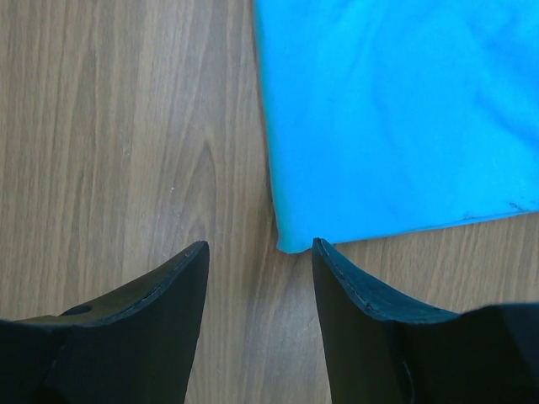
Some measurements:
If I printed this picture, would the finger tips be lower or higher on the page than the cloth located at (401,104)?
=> Lower.
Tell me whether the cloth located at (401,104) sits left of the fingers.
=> No.
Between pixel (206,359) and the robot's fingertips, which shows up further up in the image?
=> The robot's fingertips.
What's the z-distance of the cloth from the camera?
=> 7.2 in.
